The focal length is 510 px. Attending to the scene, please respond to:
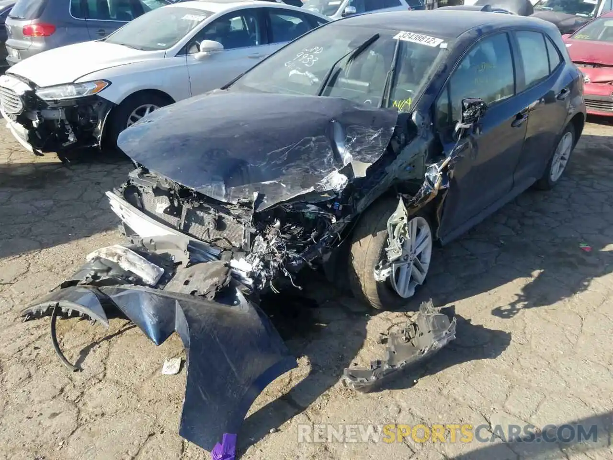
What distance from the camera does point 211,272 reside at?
8.98ft

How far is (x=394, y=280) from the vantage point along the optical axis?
3.34 m

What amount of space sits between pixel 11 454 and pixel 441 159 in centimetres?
285

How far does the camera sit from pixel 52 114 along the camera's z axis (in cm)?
530

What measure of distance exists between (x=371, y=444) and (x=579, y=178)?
4.62 meters

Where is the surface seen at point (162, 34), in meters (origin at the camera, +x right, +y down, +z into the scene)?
(-1.76, -2.37, 6.26)

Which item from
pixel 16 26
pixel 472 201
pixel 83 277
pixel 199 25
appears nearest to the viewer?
pixel 83 277

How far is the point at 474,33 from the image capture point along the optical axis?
12.2ft

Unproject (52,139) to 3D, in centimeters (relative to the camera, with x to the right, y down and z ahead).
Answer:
(-266, -95, 541)

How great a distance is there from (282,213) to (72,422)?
1512 mm

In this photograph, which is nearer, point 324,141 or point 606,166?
point 324,141

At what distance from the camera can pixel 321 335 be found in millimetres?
3203

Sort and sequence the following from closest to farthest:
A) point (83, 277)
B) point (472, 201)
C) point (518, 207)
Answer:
point (83, 277)
point (472, 201)
point (518, 207)

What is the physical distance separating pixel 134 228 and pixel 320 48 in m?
1.99

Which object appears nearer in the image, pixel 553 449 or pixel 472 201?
pixel 553 449

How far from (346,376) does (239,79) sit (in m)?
2.64

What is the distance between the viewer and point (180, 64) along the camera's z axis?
19.7ft

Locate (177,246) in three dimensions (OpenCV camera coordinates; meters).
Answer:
(-0.75, 0.10, 2.99)

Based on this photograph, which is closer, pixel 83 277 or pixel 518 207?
pixel 83 277

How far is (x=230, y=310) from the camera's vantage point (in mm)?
2607

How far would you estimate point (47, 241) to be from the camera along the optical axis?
424cm

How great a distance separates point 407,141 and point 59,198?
11.6ft

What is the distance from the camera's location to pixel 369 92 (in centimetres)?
354
